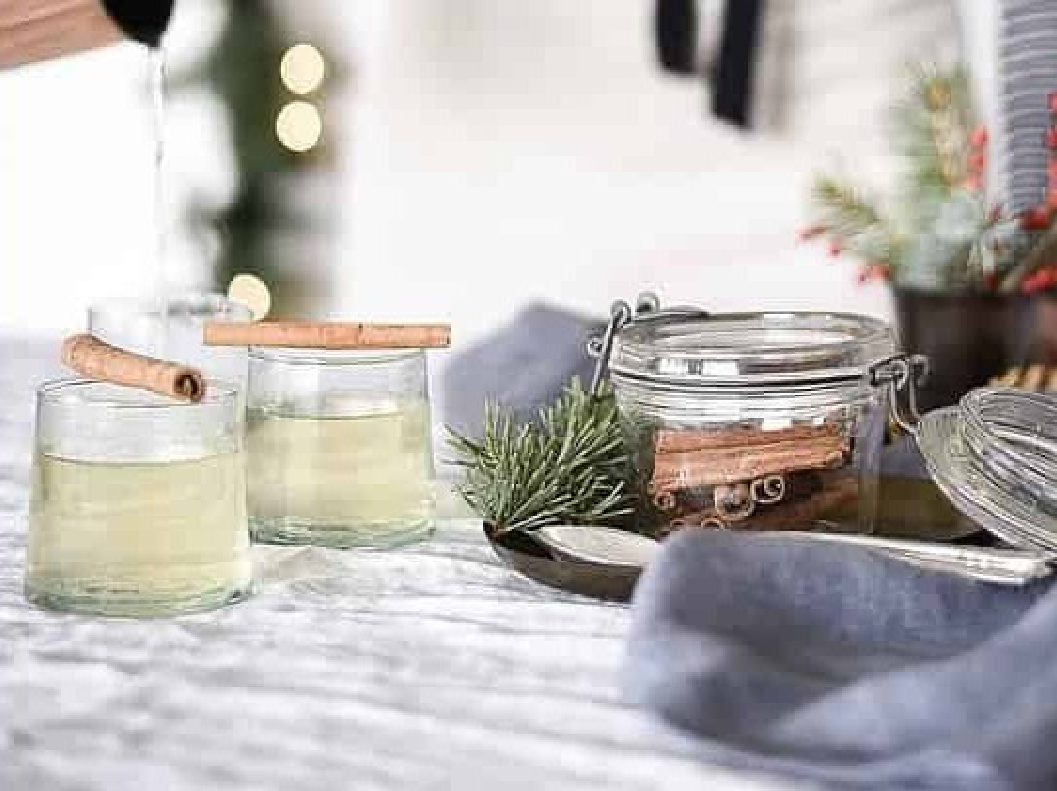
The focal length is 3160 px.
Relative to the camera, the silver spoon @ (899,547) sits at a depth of 109.6 cm.
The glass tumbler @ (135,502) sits 109.0 cm from the camera.
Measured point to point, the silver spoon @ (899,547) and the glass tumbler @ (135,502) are 26.5 cm apart.
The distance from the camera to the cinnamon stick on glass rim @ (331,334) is 117.5 cm.
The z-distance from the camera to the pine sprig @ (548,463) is 116.8 cm.
